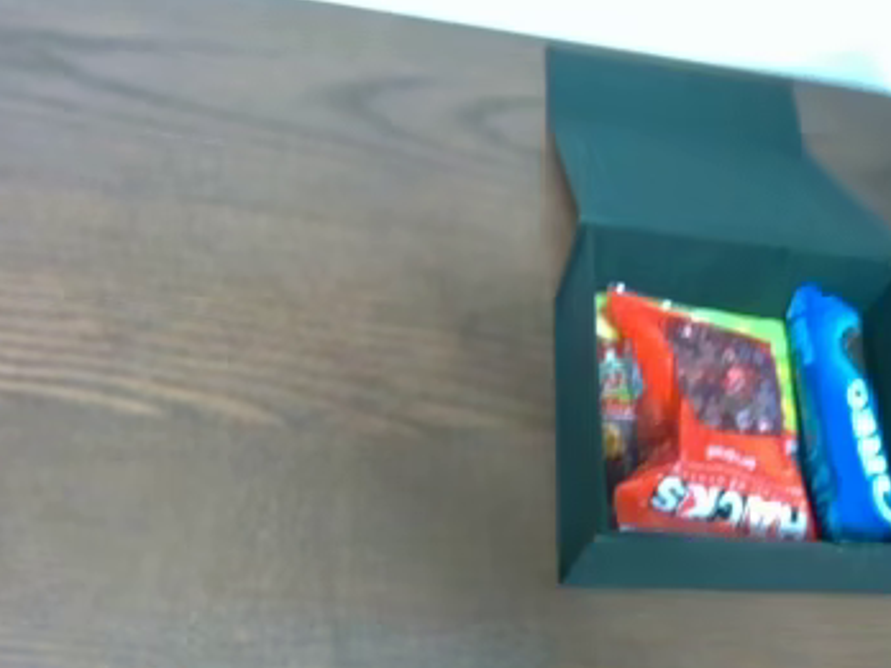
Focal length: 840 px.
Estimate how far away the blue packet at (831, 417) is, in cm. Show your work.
Real size ≈ 4.3 cm
Endpoints: (802, 423), (878, 408)
Size in pixels = sqrt((878 - 802)^2 + (423 - 408)^2) = 77 px
Distance = focal length * real size / size in pixels = 840 * 4.3 / 77 = 46.9 cm
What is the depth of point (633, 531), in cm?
37.0
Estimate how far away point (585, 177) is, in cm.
48.5
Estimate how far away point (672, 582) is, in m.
0.430
